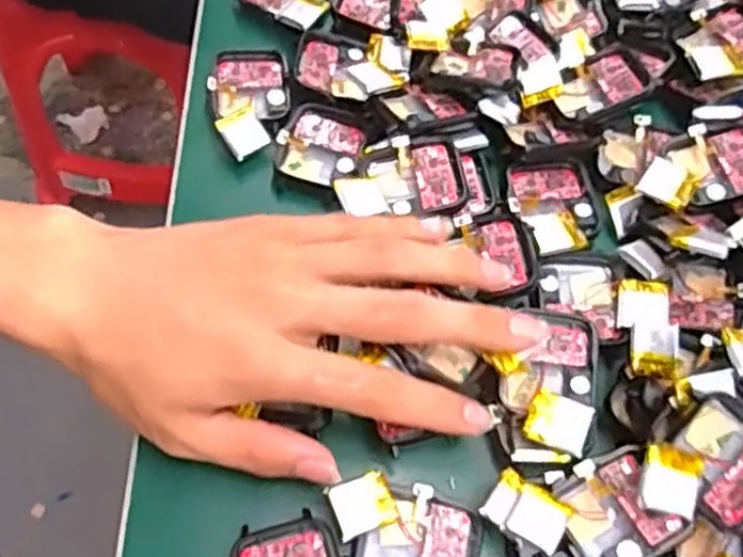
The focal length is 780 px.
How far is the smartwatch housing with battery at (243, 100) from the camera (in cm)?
36.0
